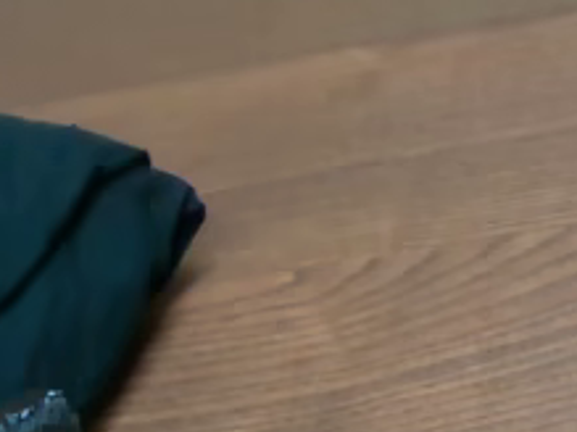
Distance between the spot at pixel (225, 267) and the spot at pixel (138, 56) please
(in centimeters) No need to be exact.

Approximately 26cm

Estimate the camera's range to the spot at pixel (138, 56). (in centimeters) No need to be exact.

Approximately 64cm

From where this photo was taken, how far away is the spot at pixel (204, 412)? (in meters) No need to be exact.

Approximately 0.36m

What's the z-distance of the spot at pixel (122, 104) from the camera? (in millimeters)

Approximately 632mm

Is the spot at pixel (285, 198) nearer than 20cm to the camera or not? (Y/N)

N

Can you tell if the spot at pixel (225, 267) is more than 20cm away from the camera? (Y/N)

Y

